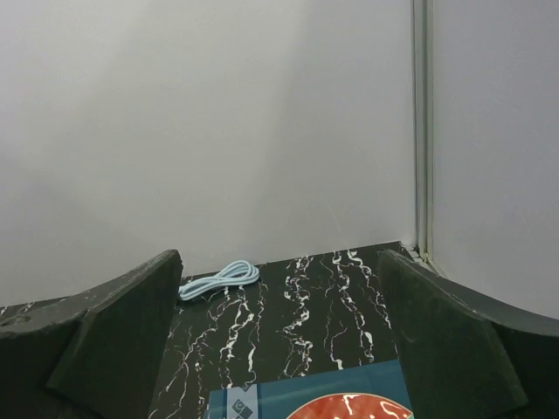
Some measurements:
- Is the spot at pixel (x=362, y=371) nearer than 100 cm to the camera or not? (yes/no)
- Yes.
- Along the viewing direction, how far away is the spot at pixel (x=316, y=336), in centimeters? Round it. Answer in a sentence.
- The estimated depth of the spot at pixel (x=316, y=336) from the camera is 59 cm.
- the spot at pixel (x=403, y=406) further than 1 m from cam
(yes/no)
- No.
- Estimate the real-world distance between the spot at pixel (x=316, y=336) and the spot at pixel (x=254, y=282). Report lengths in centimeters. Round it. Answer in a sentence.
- Going straight from the spot at pixel (x=316, y=336) to the spot at pixel (x=254, y=282) covers 22 cm.
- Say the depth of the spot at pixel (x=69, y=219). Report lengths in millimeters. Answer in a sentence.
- The spot at pixel (x=69, y=219) sits 763 mm from the camera.
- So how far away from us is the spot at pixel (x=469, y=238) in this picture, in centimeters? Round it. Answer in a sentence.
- The camera sees the spot at pixel (x=469, y=238) at a depth of 59 cm.
